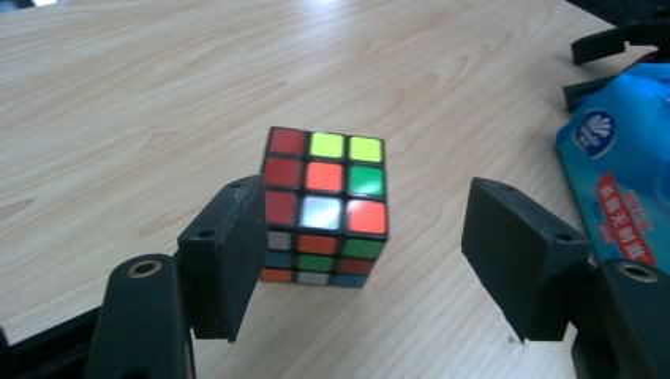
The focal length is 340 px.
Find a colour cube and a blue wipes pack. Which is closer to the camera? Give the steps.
Colour cube: pixel (324, 171), depth: about 14.9 cm
Blue wipes pack: pixel (612, 139), depth: about 20.7 cm
Comparison: 14.9 < 20.7
Closer: colour cube
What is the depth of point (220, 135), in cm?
22.8
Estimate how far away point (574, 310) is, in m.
0.07
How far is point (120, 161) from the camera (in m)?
0.21
